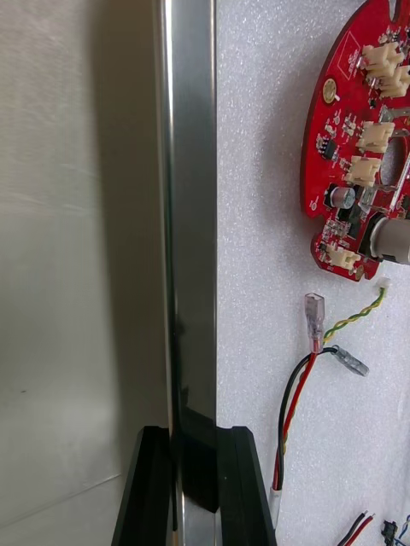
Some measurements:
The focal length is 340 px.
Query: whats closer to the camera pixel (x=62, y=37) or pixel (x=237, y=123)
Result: pixel (x=62, y=37)
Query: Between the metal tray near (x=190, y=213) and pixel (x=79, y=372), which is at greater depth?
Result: pixel (x=79, y=372)
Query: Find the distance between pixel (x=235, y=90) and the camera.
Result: 0.113 metres
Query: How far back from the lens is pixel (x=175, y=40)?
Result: 0.068 metres
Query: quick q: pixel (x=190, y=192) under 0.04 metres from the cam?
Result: no
